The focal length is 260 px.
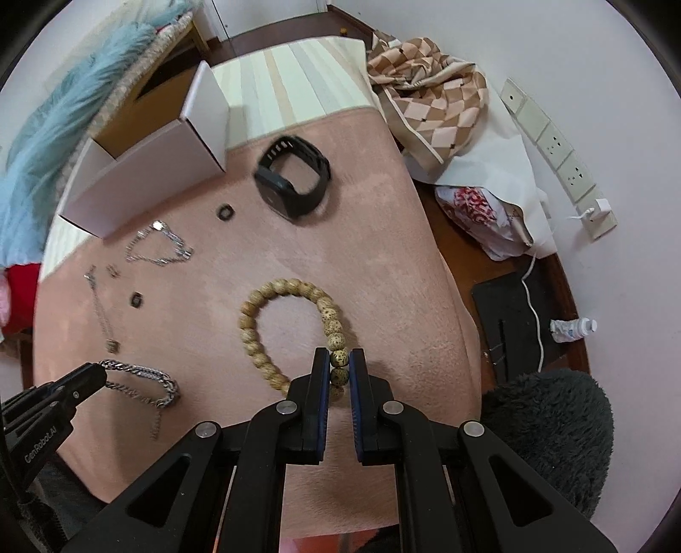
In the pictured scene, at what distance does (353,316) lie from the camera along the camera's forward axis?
15.6cm

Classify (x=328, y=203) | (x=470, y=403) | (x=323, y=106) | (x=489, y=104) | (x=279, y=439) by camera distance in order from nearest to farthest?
(x=279, y=439) < (x=470, y=403) < (x=328, y=203) < (x=323, y=106) < (x=489, y=104)

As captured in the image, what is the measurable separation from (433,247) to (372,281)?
4.8cm

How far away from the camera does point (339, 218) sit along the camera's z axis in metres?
0.174

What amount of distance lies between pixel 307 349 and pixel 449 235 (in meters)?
0.589

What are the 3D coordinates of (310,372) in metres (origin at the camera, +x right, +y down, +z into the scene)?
(-0.017, 0.049, 0.150)

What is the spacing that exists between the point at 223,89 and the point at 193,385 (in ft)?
1.142

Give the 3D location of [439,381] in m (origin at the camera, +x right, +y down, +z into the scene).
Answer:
(0.060, 0.055, 0.141)

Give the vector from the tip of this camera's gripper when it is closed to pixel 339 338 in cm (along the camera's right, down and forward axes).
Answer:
(0.0, -1.1, 0.6)

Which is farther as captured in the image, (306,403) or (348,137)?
(348,137)

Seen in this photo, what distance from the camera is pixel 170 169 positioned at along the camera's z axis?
0.168 metres

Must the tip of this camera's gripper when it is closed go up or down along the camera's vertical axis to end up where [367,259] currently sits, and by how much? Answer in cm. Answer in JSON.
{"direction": "up", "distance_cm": 5.5}

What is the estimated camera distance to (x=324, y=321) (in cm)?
14.4

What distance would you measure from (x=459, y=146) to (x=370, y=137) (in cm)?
44.9

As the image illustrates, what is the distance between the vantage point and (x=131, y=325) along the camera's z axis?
0.567 feet

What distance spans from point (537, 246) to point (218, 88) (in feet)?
2.006

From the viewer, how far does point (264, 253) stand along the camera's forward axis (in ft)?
0.570

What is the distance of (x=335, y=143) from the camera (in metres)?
0.193

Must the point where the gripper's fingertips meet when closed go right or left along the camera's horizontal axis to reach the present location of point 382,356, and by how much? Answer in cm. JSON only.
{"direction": "right", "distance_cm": 2.5}

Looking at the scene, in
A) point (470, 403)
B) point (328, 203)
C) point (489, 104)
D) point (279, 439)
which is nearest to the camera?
point (279, 439)

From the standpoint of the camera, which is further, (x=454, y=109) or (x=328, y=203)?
(x=454, y=109)

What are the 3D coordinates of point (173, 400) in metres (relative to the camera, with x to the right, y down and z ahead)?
(-0.121, 0.082, 0.153)

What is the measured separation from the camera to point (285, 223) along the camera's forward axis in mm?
178

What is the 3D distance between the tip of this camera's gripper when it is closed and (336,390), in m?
0.023

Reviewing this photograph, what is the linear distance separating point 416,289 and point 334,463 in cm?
11.9

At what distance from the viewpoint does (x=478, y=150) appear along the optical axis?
1.642 ft

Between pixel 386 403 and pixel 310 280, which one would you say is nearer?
pixel 386 403
